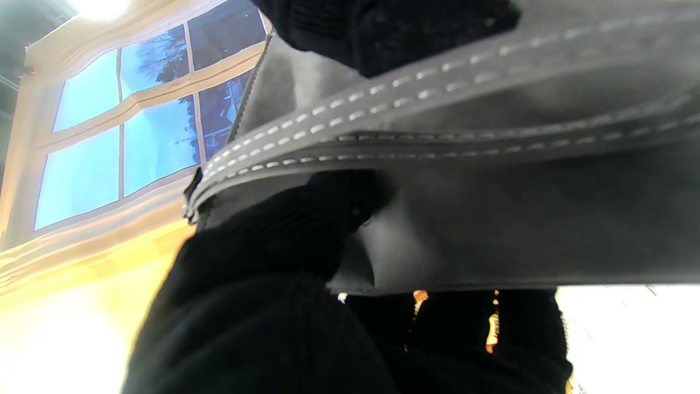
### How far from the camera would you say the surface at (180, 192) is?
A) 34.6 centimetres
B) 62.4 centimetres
B

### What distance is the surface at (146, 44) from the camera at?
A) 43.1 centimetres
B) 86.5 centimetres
B

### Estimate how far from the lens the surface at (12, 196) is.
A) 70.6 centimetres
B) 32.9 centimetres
A

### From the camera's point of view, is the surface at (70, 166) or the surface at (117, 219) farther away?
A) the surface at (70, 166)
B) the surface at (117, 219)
A

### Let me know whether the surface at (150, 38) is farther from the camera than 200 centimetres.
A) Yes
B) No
B

